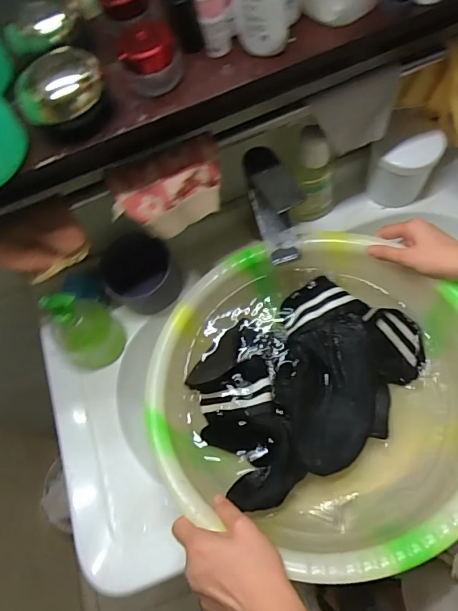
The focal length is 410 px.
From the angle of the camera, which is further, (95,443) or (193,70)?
(95,443)

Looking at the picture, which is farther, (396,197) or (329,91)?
(396,197)

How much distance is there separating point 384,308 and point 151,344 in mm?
351

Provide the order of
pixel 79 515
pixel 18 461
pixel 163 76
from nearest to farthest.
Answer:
1. pixel 163 76
2. pixel 79 515
3. pixel 18 461

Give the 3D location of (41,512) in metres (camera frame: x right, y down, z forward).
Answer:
(-0.540, 0.595, 1.192)

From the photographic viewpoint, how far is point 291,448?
0.485 meters

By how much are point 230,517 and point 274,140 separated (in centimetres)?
43.5

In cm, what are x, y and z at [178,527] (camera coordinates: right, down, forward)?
(-4.9, 21.3, 39.8)

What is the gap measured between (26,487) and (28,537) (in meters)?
0.129

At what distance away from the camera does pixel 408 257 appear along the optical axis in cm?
47.7

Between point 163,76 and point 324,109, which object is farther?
point 324,109

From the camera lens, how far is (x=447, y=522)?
1.169 ft

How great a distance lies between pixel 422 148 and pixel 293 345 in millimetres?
324

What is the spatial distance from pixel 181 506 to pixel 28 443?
977mm

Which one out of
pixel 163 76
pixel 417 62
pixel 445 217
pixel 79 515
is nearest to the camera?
pixel 163 76

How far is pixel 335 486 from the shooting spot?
0.503m

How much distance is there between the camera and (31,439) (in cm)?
122.2

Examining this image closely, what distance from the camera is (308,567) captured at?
367 mm

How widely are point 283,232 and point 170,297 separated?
22.3 cm

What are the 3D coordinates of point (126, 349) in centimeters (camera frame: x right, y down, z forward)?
(-15.7, 6.8, 63.7)

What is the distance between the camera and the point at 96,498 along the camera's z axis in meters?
0.556

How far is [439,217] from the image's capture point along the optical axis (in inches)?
25.95

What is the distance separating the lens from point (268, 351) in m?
0.540
